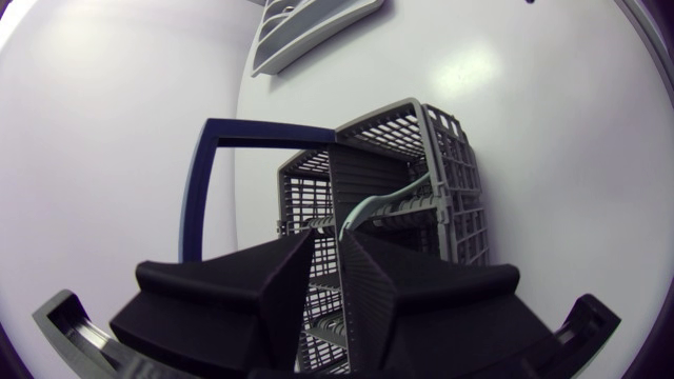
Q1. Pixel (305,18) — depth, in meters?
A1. Estimated at 0.402 meters.

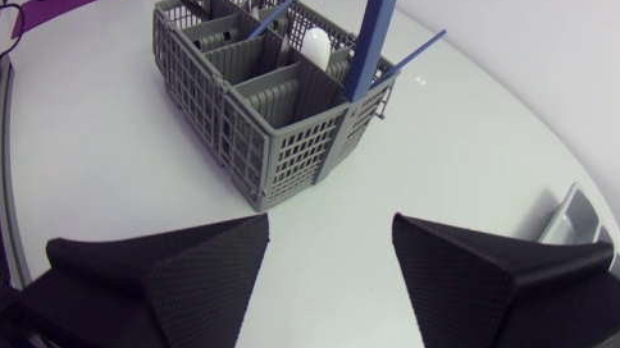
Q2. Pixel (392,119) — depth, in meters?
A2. Estimated at 0.389 meters.

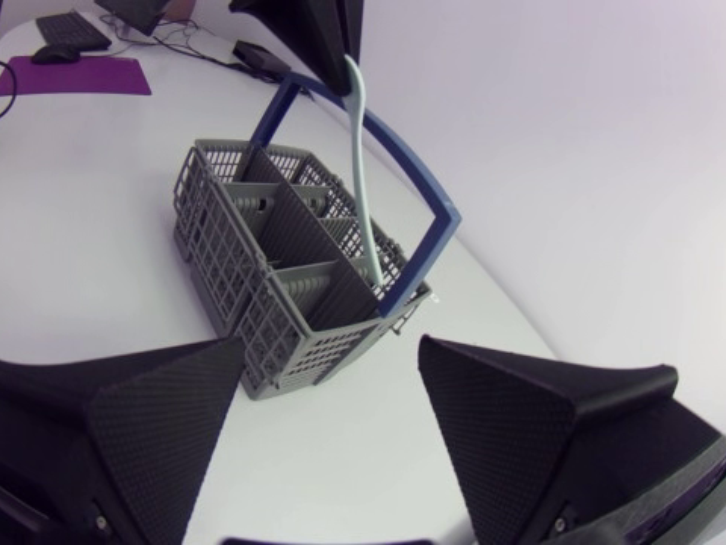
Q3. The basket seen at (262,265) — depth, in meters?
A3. Estimated at 0.216 meters.

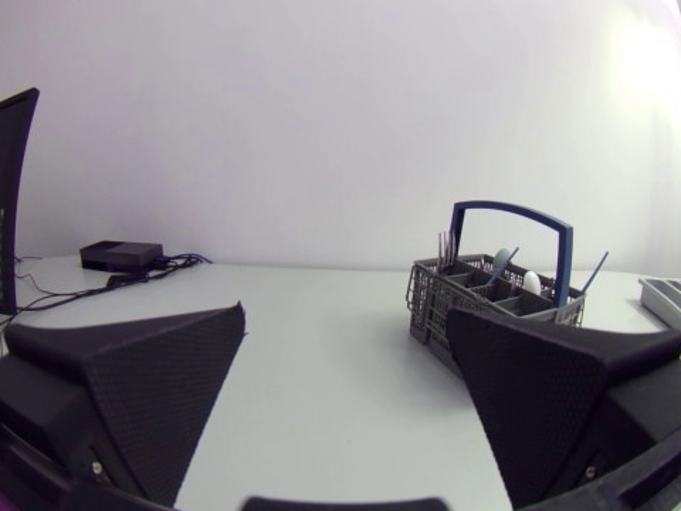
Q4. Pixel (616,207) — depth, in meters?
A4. Estimated at 0.743 meters.

